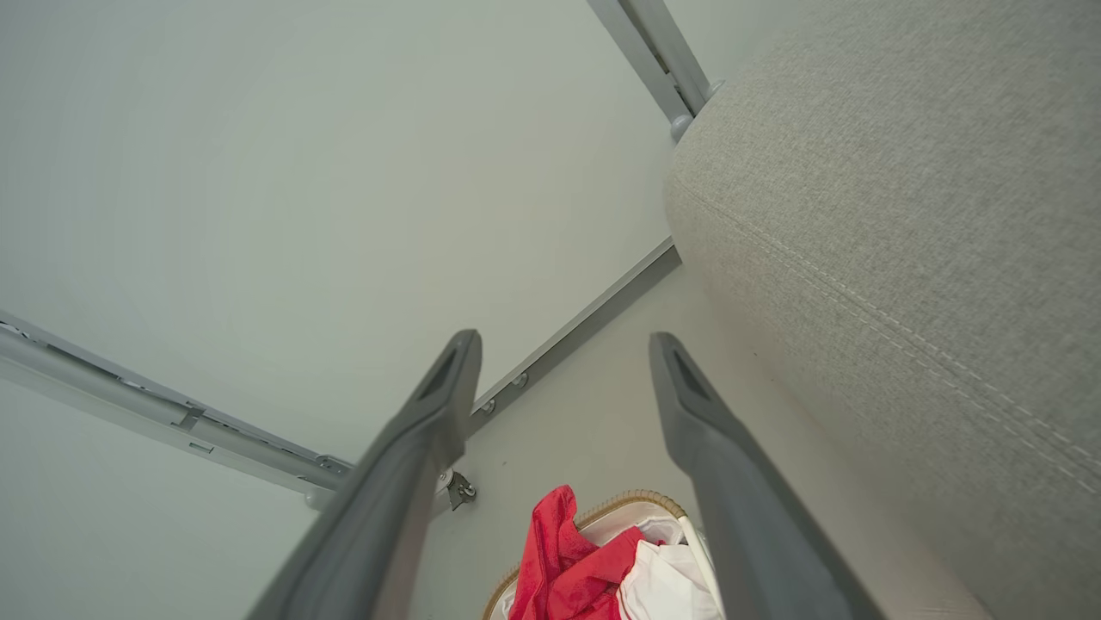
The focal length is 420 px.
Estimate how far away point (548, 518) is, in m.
0.488
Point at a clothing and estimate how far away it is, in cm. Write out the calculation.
Position in the image: (571, 569)
Endpoints: (525, 549), (625, 573)
Size in pixels = √((625 − 525)² + (573 − 549)²) = 103 px
True size ≈ 11.5 cm
Distance from the camera = focal length × true size ÷ size in pixels = 420 × 11.5 ÷ 103 = 46.9 cm
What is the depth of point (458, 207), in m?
0.677
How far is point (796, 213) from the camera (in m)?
0.246
